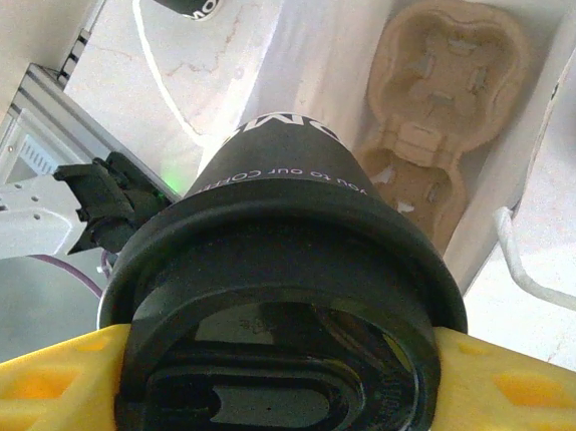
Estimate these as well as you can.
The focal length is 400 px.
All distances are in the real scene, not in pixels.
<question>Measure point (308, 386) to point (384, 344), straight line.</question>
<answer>Somewhere around 1.8 centimeters.</answer>
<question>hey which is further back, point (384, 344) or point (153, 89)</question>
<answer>Point (153, 89) is deeper.</answer>
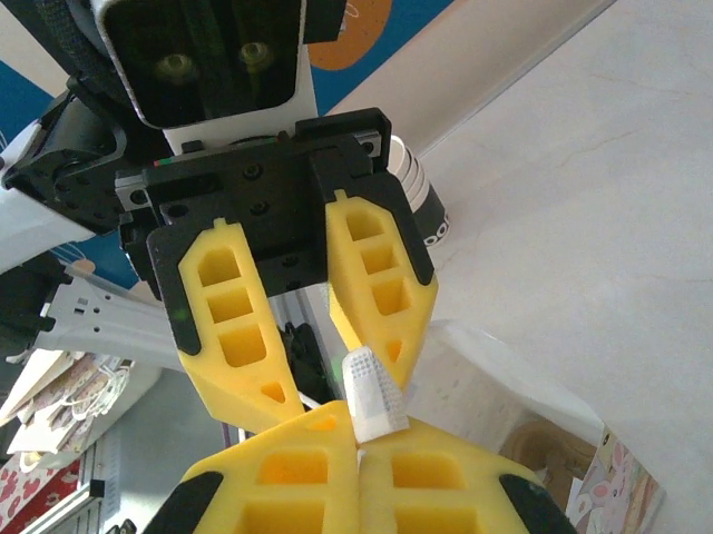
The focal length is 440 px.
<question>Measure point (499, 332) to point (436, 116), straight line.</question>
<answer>Somewhere around 41.8 centimeters.</answer>
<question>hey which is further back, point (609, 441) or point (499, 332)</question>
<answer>Point (499, 332) is deeper.</answer>
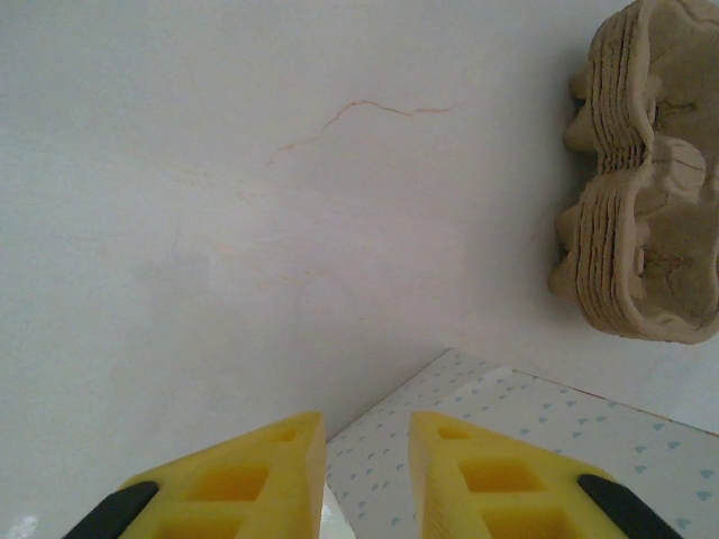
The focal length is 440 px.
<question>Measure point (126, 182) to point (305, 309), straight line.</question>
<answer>Somewhere around 11.2 centimeters.</answer>
